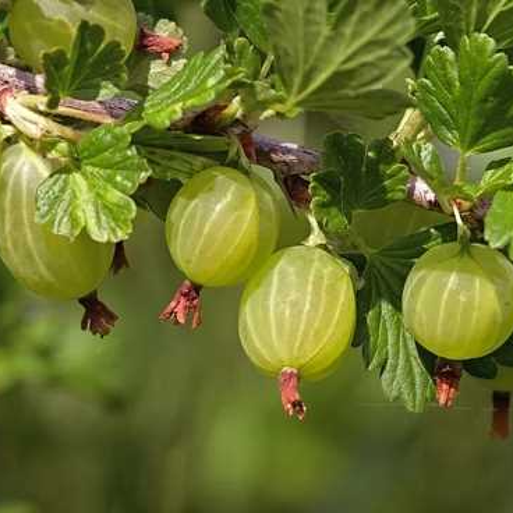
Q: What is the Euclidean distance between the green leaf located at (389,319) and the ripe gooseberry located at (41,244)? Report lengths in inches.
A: Between the green leaf located at (389,319) and the ripe gooseberry located at (41,244), the distance is 2.2 inches.
